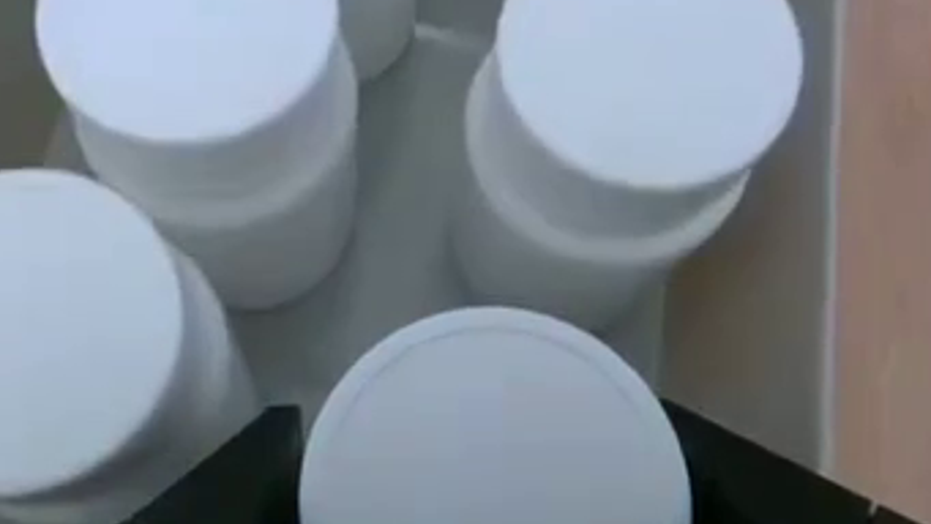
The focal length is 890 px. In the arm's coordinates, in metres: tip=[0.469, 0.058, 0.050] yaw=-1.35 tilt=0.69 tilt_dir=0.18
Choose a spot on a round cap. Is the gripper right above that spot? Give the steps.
Round cap: pixel (348, 514)
Where the gripper would land: (460, 430)
Error right in the picture: about -0.013 m
Error up in the picture: about -0.012 m
Picture right, in the arm's axes = (cos(yaw), sin(yaw)) = (cos(-1.35), sin(-1.35)) = (0.219, -0.976)
Picture up, in the arm's axes = (-sin(yaw), cos(yaw)) = (0.976, 0.219)
Move = error right * picture right + error up * picture up = -0.013 * (0.219, -0.976) + (-0.012) * (0.976, 0.219) = (-0.015, 0.010) m
Goal = tip + move = (0.469, 0.058) + (-0.015, 0.010) = (0.454, 0.068) m
Distance to move = sqrt((-0.015)^2 + 0.010^2) = 0.018 m
Lined up (within 0.02 m)? 0.018 < 0.02, so yes
